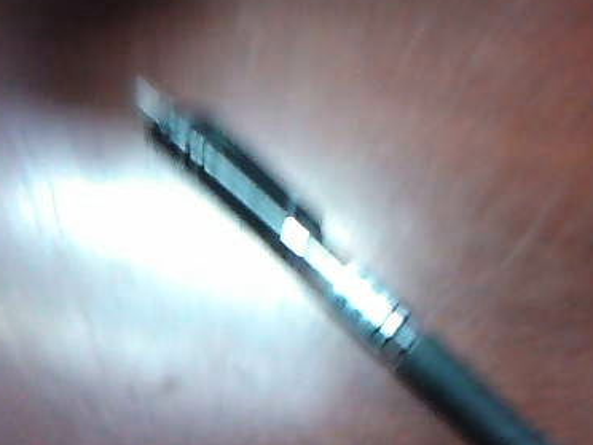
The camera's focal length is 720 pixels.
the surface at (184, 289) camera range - 177 millimeters
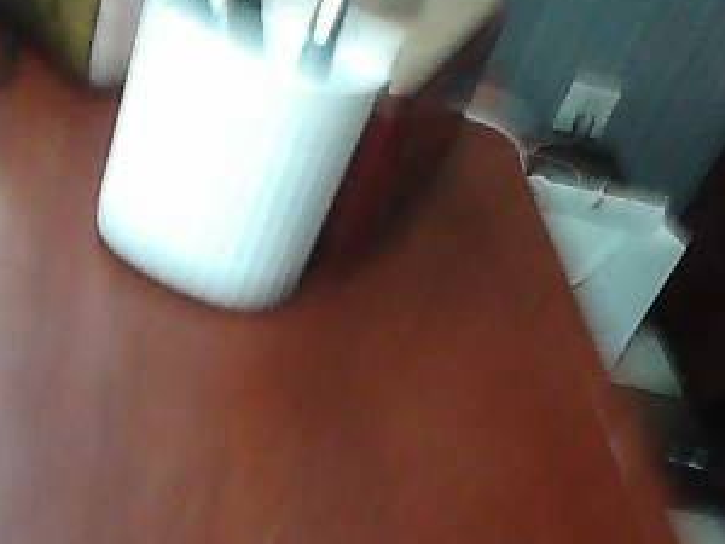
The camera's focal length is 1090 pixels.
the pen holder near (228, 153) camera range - 382 millimeters
